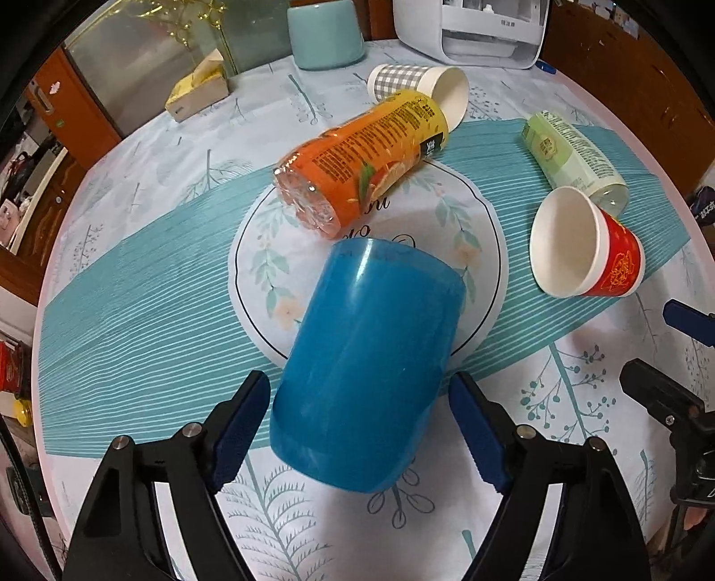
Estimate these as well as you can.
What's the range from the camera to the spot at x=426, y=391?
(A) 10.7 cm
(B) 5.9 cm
(A)
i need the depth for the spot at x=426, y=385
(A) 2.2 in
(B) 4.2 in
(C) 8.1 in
(B)
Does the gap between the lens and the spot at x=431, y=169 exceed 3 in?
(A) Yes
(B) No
(A)
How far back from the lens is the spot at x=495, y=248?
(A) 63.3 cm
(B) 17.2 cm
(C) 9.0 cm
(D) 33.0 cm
(B)
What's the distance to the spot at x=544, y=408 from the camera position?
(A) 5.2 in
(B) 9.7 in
(A)
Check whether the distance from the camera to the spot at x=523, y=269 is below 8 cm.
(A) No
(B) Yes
(A)
